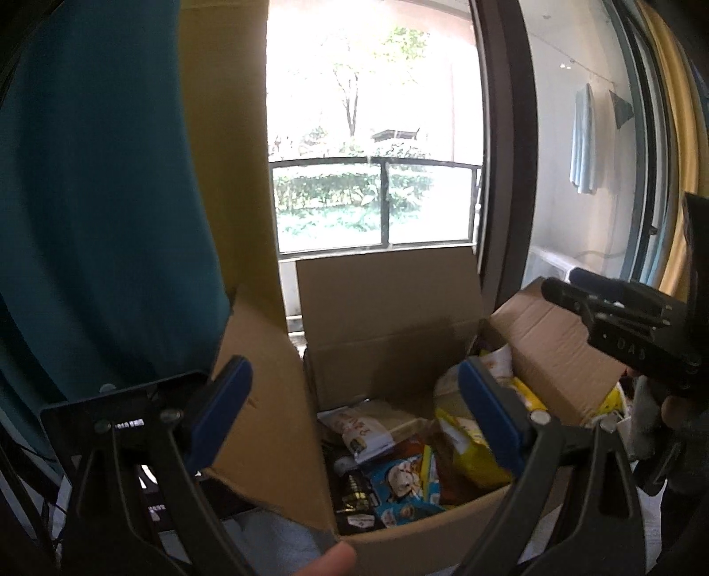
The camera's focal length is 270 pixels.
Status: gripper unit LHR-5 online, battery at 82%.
If you measured straight from the open cardboard box at pixel <390, 310> to the blue cartoon packet at pixel <406, 483> with a ruler, what would you get? Tell me briefly.
approx 8.5 inches
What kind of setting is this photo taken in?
Indoors, by a large window
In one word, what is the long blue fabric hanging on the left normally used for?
Shading
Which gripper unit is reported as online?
LHR-5
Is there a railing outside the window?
Yes, there is.
